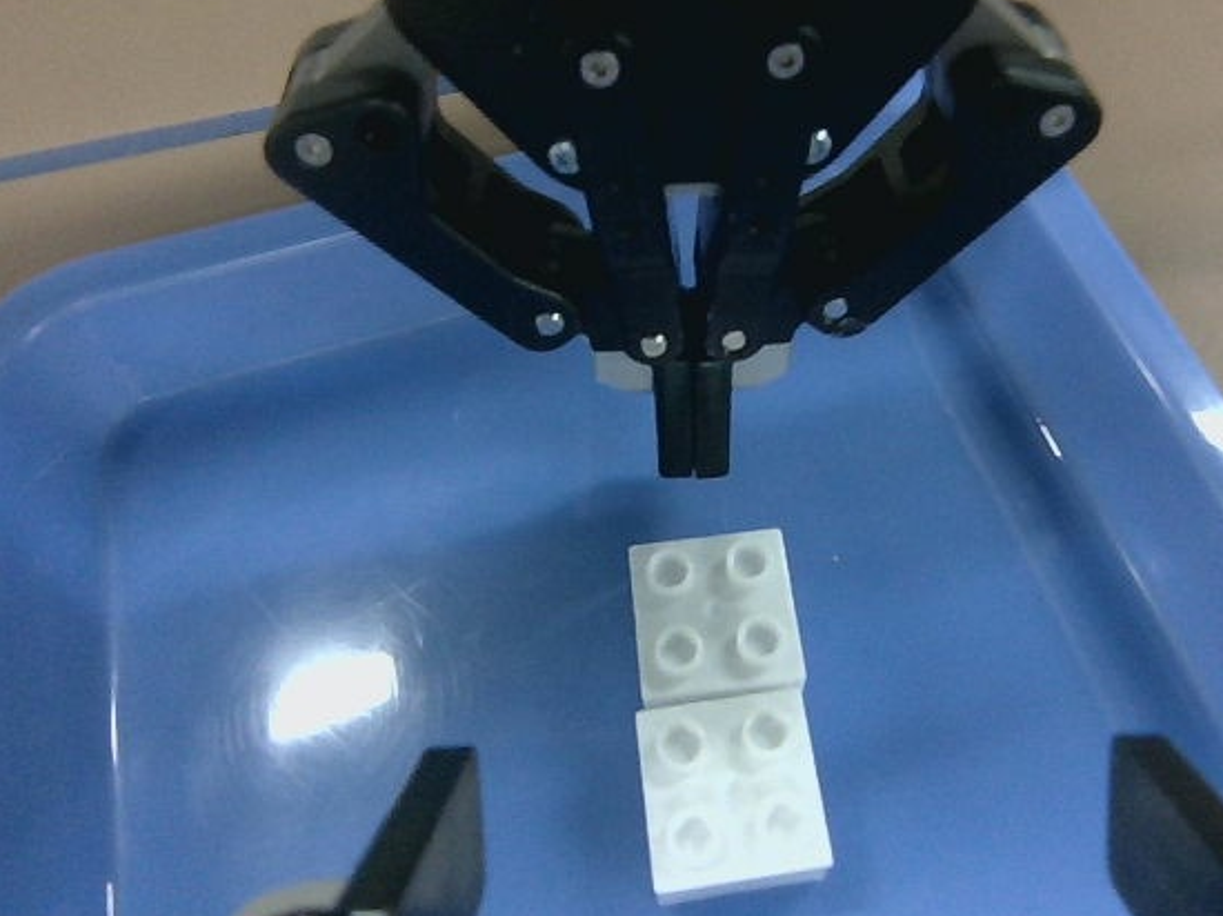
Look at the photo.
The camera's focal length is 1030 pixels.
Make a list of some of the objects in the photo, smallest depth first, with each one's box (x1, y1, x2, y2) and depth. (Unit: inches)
white toy brick: [636, 689, 834, 905], 7.6 in
white toy brick: [629, 529, 805, 707], 8.3 in

